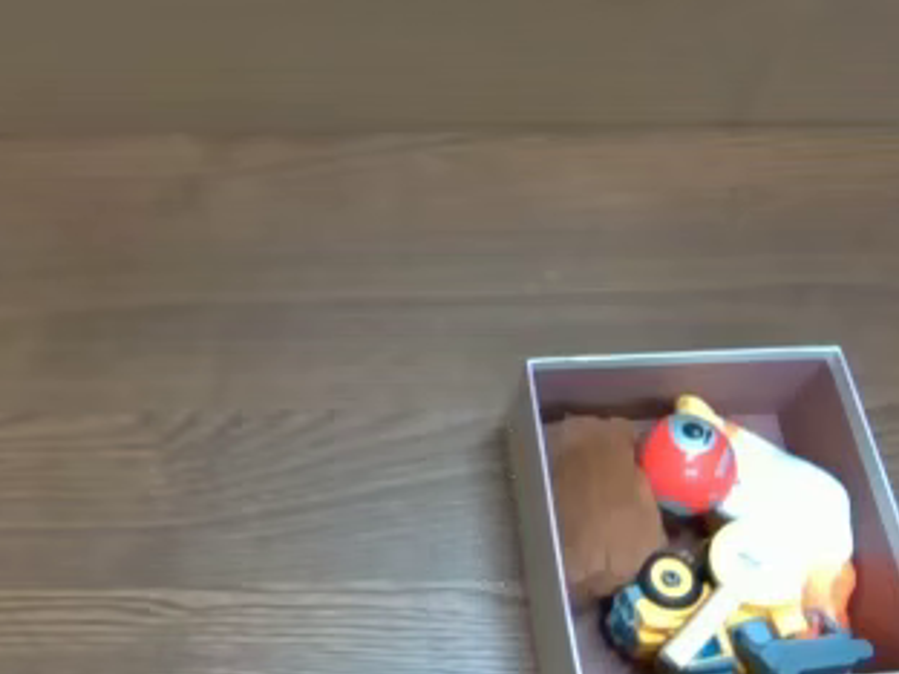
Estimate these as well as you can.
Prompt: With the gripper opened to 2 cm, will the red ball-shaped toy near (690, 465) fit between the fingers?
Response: No.

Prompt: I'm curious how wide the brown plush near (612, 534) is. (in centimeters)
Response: 5.6 cm

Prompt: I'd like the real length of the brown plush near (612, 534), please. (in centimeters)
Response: It's about 9.8 cm long.

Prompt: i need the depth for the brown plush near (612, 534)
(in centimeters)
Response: The camera is 52.2 cm from the brown plush near (612, 534).

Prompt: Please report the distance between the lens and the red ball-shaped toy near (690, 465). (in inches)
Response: 21.0 in or so.

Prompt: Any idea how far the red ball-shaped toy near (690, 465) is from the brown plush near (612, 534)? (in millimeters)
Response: Roughly 62 mm in a straight line.

